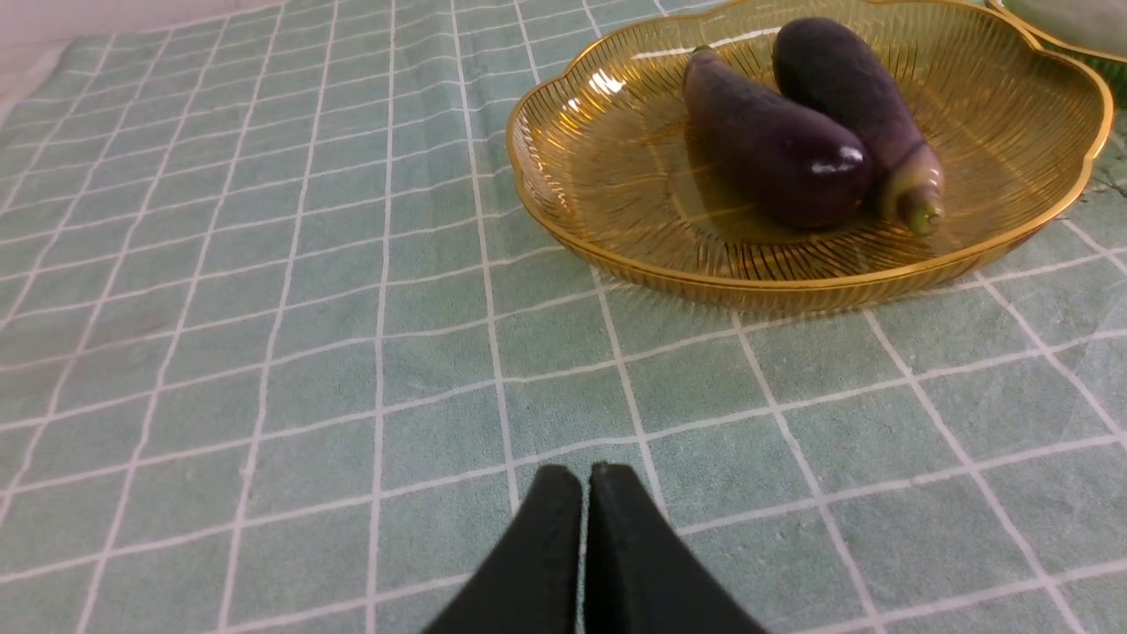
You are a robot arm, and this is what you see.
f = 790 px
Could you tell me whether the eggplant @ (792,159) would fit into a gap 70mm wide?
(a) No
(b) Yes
b
